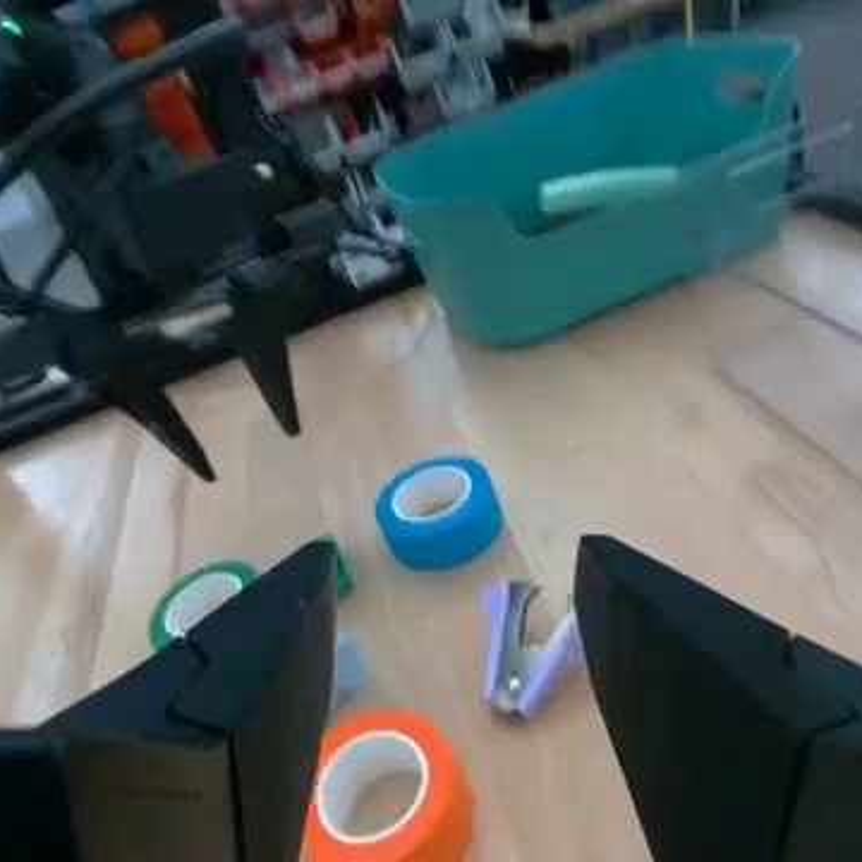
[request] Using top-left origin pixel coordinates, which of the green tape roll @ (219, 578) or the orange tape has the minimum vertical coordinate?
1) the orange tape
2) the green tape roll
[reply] 2
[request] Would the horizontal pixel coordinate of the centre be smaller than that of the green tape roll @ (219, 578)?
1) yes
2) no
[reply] 2
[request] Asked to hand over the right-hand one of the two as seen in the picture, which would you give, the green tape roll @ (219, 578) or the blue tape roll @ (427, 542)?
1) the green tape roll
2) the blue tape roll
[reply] 2
